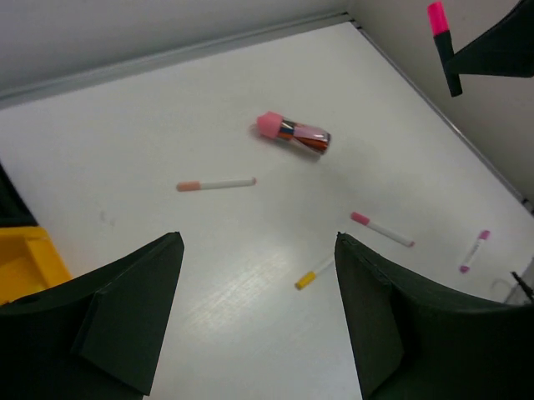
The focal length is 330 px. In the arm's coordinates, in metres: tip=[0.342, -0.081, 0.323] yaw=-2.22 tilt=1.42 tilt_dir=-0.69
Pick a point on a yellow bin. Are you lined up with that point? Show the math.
Yellow bin: pixel (32, 267)
Spot straight below the gripper: (204, 339)
Error right in the picture ~ -0.211 m
Error up in the picture ~ 0.073 m
Picture right, in the arm's axes = (cos(yaw), sin(yaw)) = (cos(-2.22), sin(-2.22)) = (-0.605, -0.797)
Picture up, in the arm's axes = (-sin(yaw), cos(yaw)) = (0.797, -0.605)
Move = error right * picture right + error up * picture up = -0.211 * (-0.605, -0.797) + 0.073 * (0.797, -0.605) = (0.186, 0.124) m
New position = tip + move = (0.342, -0.081) + (0.186, 0.124) = (0.528, 0.043) m
Distance to move = sqrt(0.186**2 + 0.124**2) = 0.224 m
Lined up (within 0.02 m)? 0.224 >= 0.02, so no
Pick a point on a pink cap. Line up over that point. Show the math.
Pink cap: pixel (269, 122)
Spot straight below the gripper: (204, 339)
Error right in the picture ~ 0.077 m
Error up in the picture ~ 0.341 m
Picture right, in the arm's axes = (cos(yaw), sin(yaw)) = (cos(-2.22), sin(-2.22)) = (-0.605, -0.797)
Picture up, in the arm's axes = (-sin(yaw), cos(yaw)) = (0.797, -0.605)
Move = error right * picture right + error up * picture up = 0.077 * (-0.605, -0.797) + 0.341 * (0.797, -0.605) = (0.225, -0.268) m
New position = tip + move = (0.342, -0.081) + (0.225, -0.268) = (0.567, -0.349) m
Distance to move = sqrt(0.225**2 + (-0.268)**2) = 0.350 m
Already lined up (within 0.02 m)? 0.350 >= 0.02, so no
